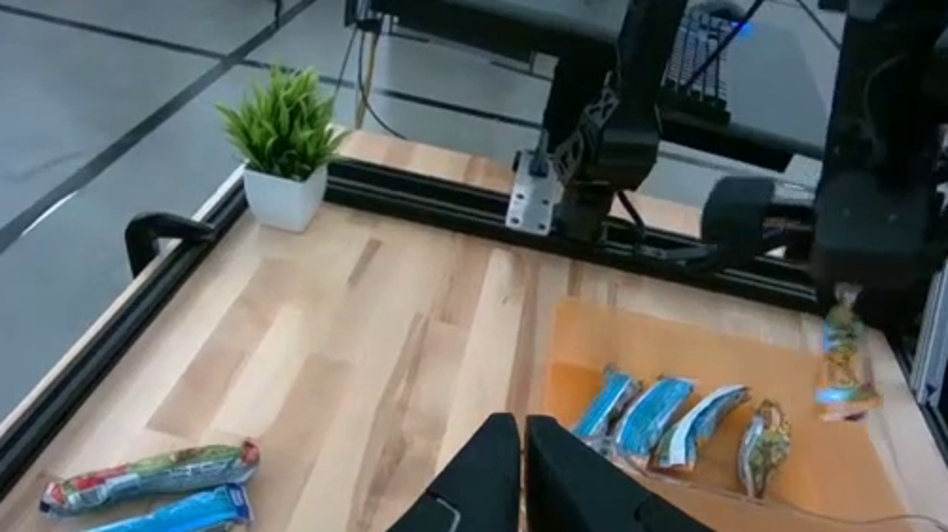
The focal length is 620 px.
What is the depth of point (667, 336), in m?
0.549
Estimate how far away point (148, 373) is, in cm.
49.0
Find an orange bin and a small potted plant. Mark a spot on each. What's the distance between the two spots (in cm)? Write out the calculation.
Orange bin: pixel (831, 523), depth ≈ 39.6 cm
Small potted plant: pixel (284, 139), depth ≈ 57.5 cm
Gap in the image plane ≈ 51.1 cm
Depth gap = 57.5 - 39.6 = 17.9 cm
Distance = √(gap in the image plane² + depth gap²) = √(51.1² + 17.9²) = 54.1 cm
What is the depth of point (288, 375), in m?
0.511
